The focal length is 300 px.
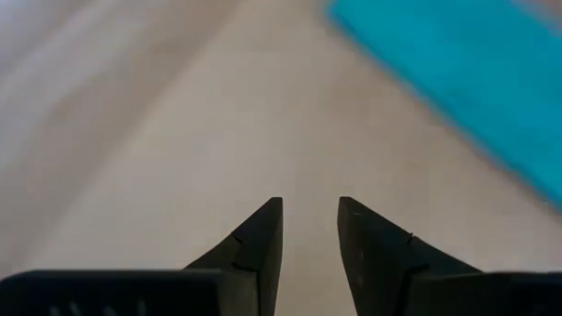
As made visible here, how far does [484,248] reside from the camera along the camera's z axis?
201 millimetres

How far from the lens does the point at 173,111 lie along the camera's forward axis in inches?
8.39

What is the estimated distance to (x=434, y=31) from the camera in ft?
0.83

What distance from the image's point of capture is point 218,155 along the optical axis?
0.20 metres

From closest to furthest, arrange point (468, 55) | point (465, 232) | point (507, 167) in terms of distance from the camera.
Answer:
point (465, 232) < point (507, 167) < point (468, 55)

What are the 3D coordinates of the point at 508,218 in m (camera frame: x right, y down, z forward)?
(0.161, 0.043, 0.210)

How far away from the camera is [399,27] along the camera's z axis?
10.01 inches

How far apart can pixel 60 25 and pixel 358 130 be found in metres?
0.24

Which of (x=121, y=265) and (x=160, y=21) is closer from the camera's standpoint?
(x=121, y=265)

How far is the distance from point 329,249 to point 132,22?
0.23 metres

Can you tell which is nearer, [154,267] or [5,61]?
[154,267]

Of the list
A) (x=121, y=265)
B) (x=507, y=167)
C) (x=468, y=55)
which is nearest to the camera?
(x=121, y=265)

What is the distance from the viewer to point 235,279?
0.04 metres

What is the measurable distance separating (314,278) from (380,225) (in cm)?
11.8

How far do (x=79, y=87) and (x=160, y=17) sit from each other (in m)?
0.08

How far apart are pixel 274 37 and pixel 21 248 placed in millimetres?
221

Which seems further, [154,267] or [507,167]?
[507,167]

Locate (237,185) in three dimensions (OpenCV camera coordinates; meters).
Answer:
(-0.029, 0.018, 0.200)

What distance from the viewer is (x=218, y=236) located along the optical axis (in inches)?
7.37

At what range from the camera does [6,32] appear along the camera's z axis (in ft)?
0.73

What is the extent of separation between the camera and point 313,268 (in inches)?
7.31

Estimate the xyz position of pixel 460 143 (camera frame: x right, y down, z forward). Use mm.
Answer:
(136, -11, 227)

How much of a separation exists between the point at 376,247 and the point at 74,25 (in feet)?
0.88
